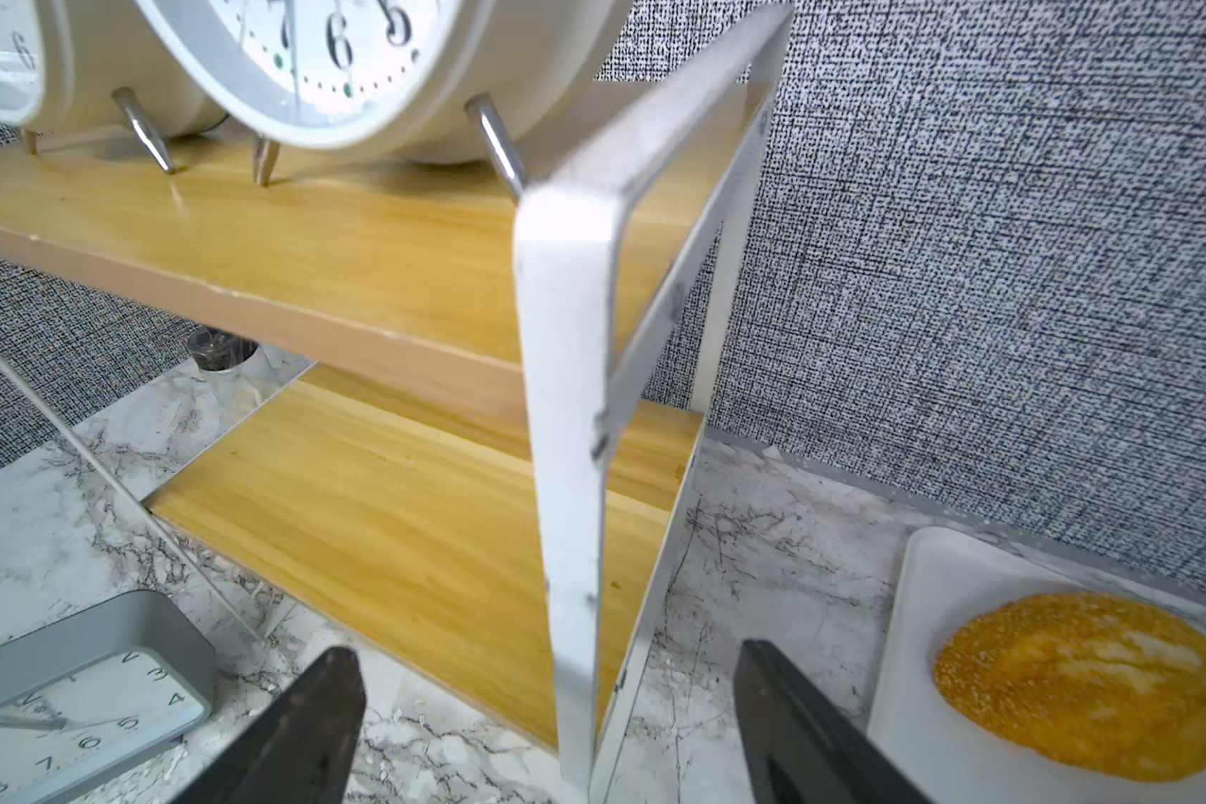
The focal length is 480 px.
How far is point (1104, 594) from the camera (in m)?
0.37
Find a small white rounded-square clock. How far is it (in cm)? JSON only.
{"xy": [18, 728], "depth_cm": 28.8}
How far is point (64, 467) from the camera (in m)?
0.56
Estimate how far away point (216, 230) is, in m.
0.12
